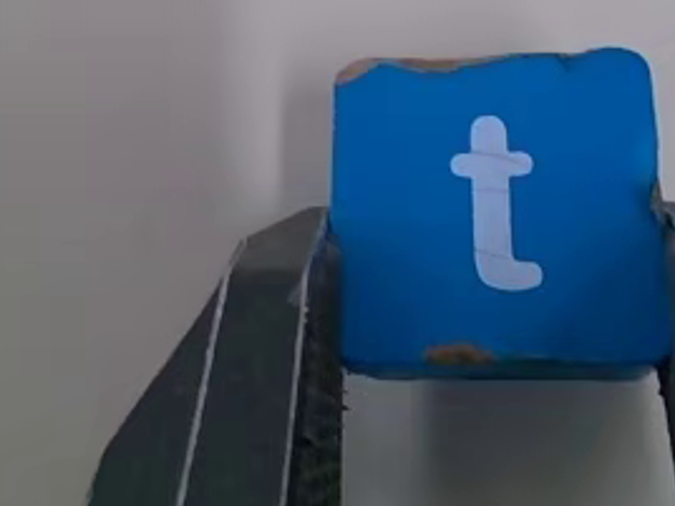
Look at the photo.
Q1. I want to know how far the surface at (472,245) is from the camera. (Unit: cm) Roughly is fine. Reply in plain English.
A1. From where the picture was taken, the surface at (472,245) is about 10 centimetres away.

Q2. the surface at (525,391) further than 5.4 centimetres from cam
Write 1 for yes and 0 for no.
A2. 1

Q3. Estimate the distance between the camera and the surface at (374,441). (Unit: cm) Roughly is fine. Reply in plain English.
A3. The surface at (374,441) lies at roughly 10 centimetres from the camera.

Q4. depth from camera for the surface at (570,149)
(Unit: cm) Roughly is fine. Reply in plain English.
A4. The distance between the camera and the surface at (570,149) comes out to 10 centimetres.

